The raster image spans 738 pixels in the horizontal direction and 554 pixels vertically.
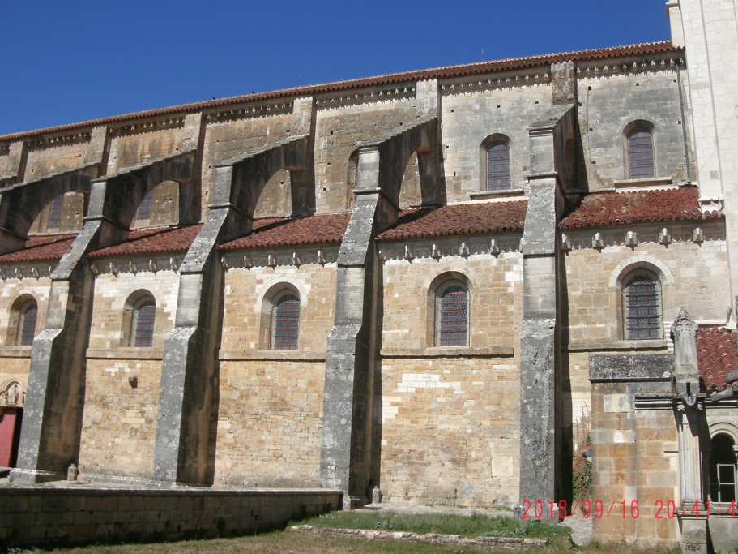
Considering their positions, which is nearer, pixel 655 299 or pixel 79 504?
pixel 79 504

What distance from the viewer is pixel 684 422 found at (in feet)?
35.0

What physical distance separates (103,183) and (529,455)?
1495 centimetres

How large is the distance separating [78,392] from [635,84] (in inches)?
711

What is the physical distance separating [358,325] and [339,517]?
15.8 feet

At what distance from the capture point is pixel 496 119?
22.6 meters

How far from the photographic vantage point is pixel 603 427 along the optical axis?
11.5 meters

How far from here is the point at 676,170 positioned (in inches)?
808

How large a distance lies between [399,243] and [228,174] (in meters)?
5.60

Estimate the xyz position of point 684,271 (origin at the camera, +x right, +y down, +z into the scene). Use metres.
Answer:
(7.08, -0.13, 17.01)

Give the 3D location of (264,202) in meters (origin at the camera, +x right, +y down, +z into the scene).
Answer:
(-3.38, -2.41, 24.69)

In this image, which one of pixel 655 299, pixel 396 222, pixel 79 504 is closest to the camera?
pixel 79 504

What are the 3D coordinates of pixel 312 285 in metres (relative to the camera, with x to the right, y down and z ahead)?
(-1.49, 0.23, 20.09)

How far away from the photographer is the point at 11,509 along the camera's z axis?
8.86m

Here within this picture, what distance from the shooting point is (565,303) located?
1764 centimetres

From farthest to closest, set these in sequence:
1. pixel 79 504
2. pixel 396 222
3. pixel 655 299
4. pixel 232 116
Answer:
pixel 232 116, pixel 396 222, pixel 655 299, pixel 79 504

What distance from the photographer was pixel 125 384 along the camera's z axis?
70.2 feet

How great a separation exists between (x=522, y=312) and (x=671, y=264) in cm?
349

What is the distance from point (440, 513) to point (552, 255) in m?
6.06

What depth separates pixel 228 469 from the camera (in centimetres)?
1957

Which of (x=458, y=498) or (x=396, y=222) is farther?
(x=396, y=222)

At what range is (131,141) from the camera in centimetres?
2716

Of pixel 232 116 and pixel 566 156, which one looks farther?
pixel 232 116
